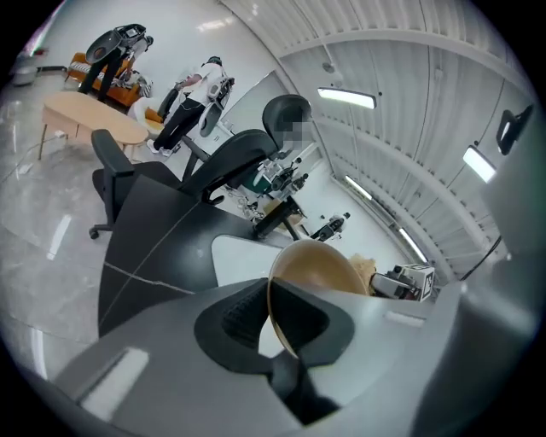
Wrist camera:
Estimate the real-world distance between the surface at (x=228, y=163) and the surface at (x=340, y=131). Around 362.2 centimeters
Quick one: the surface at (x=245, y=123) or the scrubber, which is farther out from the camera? Not in frame
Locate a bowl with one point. (x=321, y=274)
